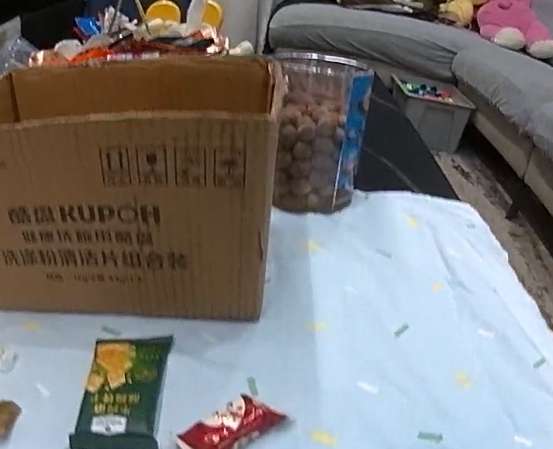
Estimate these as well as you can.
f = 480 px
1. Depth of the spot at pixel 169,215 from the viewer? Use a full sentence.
The spot at pixel 169,215 has a depth from the camera of 27.4 centimetres.
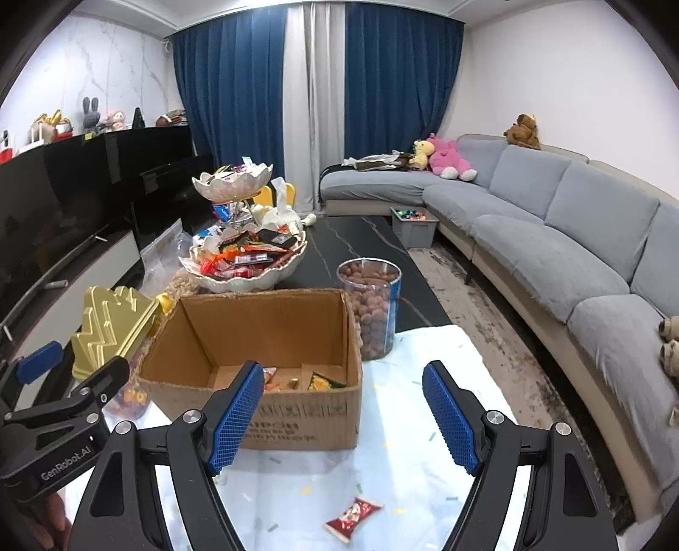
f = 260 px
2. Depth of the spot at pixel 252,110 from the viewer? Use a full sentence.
The spot at pixel 252,110 has a depth from the camera of 190.8 centimetres.
